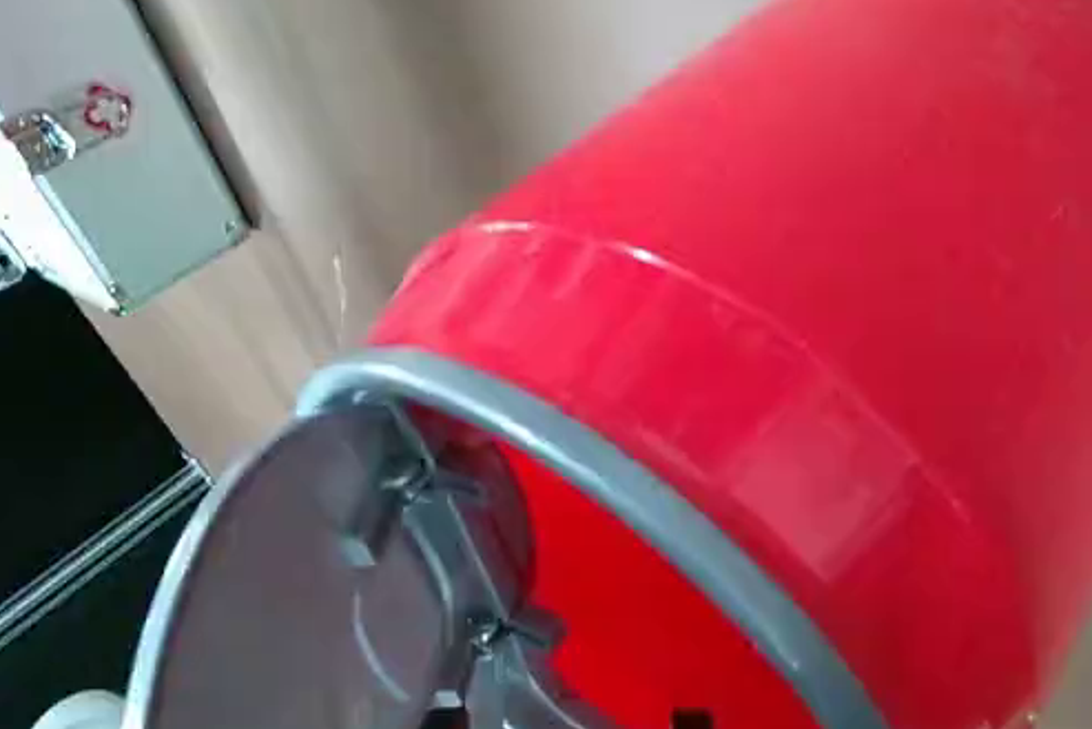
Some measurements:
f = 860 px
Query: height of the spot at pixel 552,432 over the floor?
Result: 20.1 cm.
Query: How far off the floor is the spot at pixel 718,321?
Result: 17.0 cm.
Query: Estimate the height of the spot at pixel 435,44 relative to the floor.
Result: 0.0 cm.
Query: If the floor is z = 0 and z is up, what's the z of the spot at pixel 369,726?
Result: 24.1 cm.
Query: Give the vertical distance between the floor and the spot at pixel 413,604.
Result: 21.6 cm.
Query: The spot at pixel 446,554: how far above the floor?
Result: 20.3 cm.
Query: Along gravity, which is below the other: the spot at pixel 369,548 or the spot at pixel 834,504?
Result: The spot at pixel 834,504.
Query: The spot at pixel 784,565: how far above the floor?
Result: 19.4 cm.
